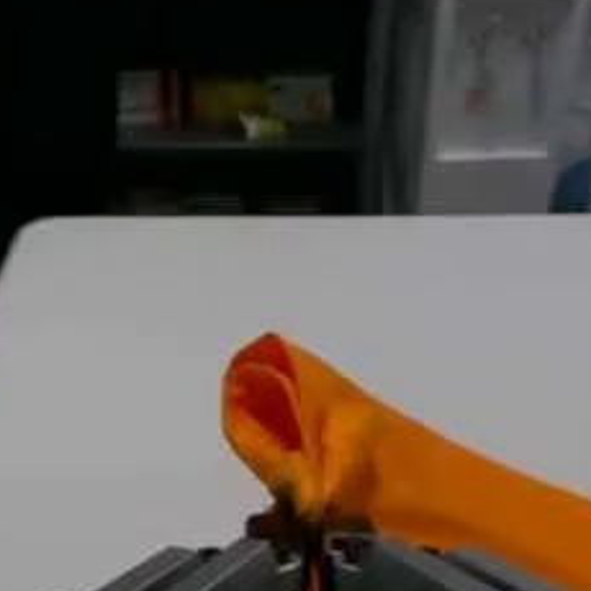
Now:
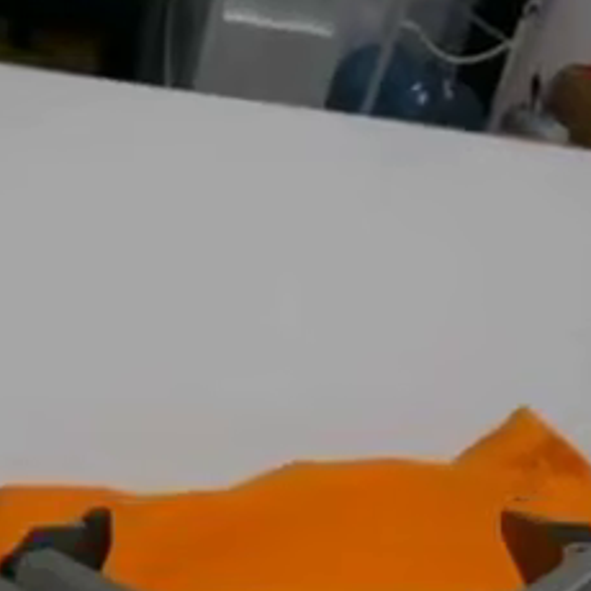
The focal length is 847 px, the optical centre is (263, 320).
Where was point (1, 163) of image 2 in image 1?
[288, 295]
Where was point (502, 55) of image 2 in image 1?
out of view
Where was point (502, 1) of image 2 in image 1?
out of view
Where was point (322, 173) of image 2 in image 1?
[572, 269]
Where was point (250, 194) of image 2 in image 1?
[508, 295]
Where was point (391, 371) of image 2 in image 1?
out of view
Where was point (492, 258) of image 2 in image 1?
out of view
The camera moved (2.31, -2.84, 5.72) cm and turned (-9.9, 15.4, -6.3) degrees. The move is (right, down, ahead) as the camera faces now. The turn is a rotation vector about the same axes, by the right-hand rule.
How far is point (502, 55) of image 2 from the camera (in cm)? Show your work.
In image 1: out of view, so can't triangulate
Depth by eye ~ 190.4 cm
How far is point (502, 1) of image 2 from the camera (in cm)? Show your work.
In image 1: out of view, so can't triangulate
Depth by eye ~ 194.0 cm
